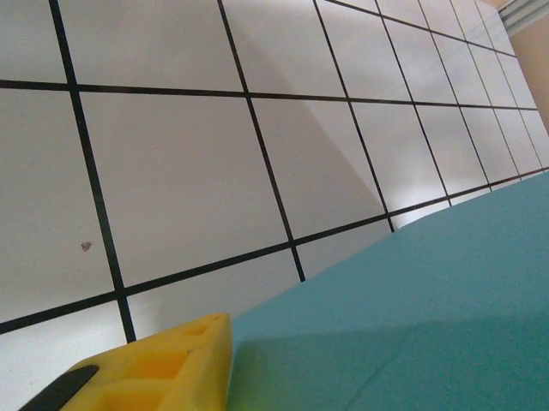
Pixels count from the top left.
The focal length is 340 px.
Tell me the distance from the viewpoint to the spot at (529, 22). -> 593 mm
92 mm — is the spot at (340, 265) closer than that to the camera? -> No
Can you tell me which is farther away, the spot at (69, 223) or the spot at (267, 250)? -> The spot at (267, 250)
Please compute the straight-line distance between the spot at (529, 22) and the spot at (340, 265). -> 663 mm
